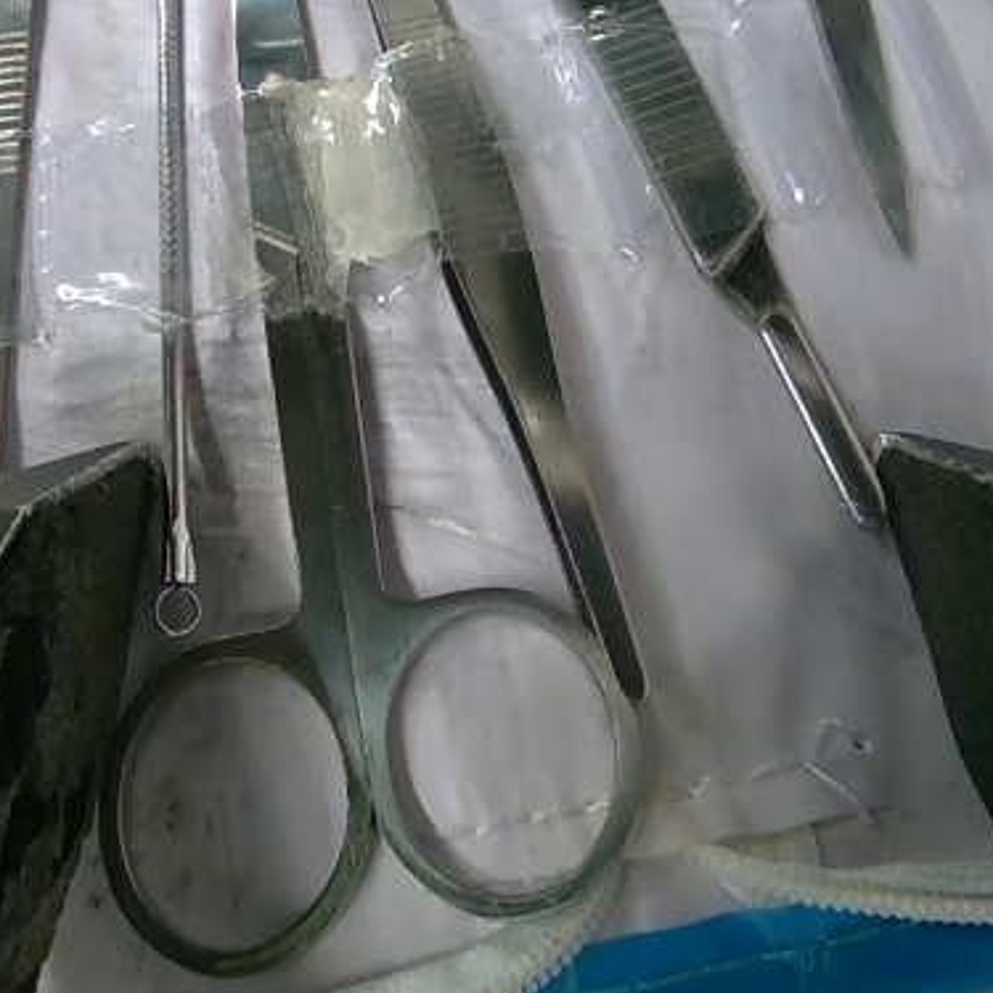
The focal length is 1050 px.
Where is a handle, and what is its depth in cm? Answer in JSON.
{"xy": [798, 366], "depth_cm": 10.8}
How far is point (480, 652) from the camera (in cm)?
9.7
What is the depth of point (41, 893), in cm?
7.2
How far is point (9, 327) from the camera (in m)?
0.11
